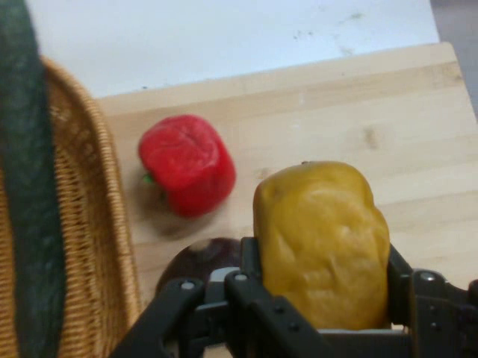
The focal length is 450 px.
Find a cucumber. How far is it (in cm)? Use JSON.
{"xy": [29, 194], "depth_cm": 31.5}
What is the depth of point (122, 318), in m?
0.34
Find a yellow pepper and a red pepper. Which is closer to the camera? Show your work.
Yellow pepper: at (323, 242), depth: about 14.7 cm
Red pepper: at (187, 163), depth: about 32.5 cm
Depths: 14.7 < 32.5
Answer: yellow pepper
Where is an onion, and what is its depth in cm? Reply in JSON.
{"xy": [202, 262], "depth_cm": 31.1}
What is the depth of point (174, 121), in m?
0.34
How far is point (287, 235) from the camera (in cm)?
15.2
